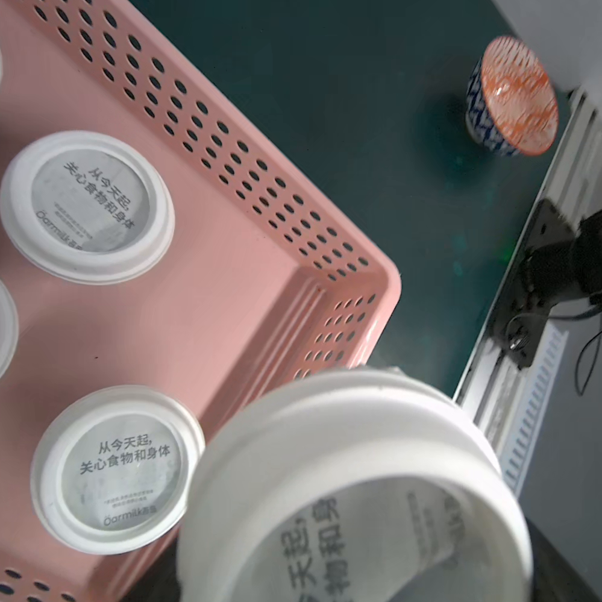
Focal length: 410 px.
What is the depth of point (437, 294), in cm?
39.6
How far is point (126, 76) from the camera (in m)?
0.25
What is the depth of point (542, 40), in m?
0.55
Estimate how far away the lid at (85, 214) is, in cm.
18.6
